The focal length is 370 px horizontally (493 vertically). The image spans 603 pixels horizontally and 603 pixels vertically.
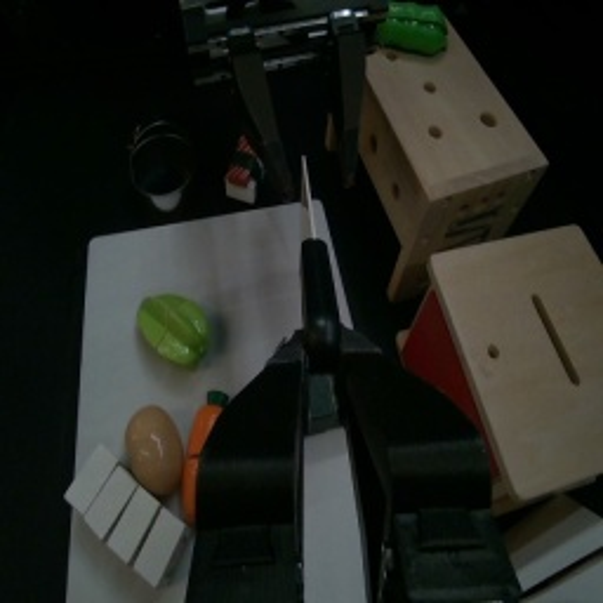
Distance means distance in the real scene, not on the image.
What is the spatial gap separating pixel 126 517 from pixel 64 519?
0.248ft

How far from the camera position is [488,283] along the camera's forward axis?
0.301m

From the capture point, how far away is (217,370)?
373mm

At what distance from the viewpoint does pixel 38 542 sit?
0.300 m

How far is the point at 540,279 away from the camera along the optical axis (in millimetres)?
306

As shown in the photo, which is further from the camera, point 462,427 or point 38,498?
point 38,498

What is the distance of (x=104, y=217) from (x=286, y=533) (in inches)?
17.99

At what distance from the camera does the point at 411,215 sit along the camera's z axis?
0.345 m

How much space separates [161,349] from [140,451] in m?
0.073

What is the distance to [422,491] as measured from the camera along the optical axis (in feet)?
0.234

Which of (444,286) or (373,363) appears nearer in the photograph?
(373,363)

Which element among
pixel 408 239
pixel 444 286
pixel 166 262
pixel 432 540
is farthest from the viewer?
pixel 166 262

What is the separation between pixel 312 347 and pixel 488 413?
19.4 centimetres

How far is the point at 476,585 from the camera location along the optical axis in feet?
0.209

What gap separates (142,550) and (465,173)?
0.347m

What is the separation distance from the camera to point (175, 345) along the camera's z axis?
34.8 centimetres

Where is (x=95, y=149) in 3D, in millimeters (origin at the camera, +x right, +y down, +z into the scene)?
(-280, -152, 496)

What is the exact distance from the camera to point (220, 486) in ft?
0.233

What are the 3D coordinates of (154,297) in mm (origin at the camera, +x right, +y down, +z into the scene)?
(-146, -1, 363)

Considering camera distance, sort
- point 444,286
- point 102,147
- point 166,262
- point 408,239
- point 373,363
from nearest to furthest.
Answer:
point 373,363 < point 444,286 < point 408,239 < point 166,262 < point 102,147

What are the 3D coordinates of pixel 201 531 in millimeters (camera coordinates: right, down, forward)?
(-20, 34, 71)

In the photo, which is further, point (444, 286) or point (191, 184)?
point (191, 184)

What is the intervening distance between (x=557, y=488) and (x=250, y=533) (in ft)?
0.819
